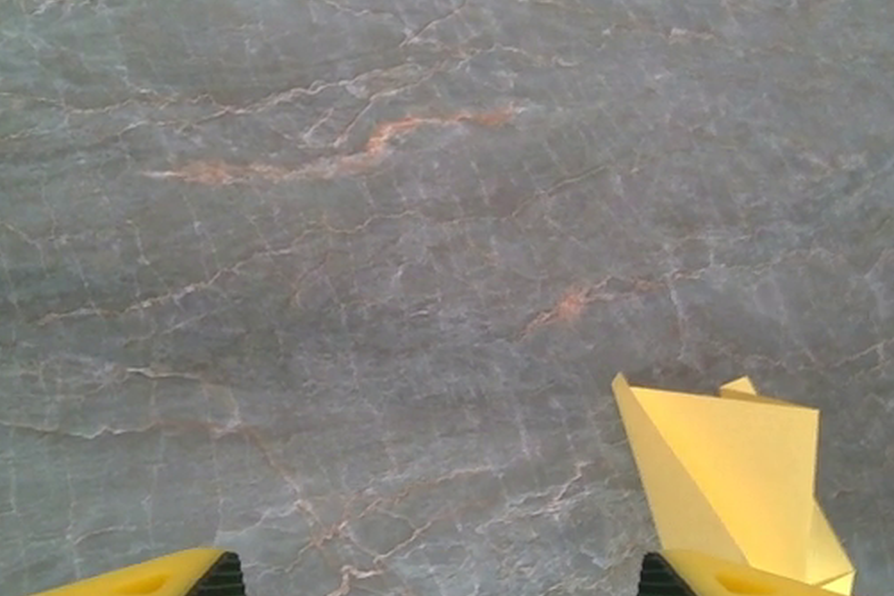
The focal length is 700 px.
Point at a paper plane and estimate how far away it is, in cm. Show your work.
Position in the image: (728, 459)
Opposite edges: (650, 503), (813, 466)
Apparent size = √((813 - 650)² + (503 - 466)²) = 167 px
Actual size ≈ 6.5 cm
Depth = focal length · actual size / apparent size = 700 · 6.5 / 167 = 27.2 cm
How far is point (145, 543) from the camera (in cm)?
22.6
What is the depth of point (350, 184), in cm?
30.1
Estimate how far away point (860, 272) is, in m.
0.402
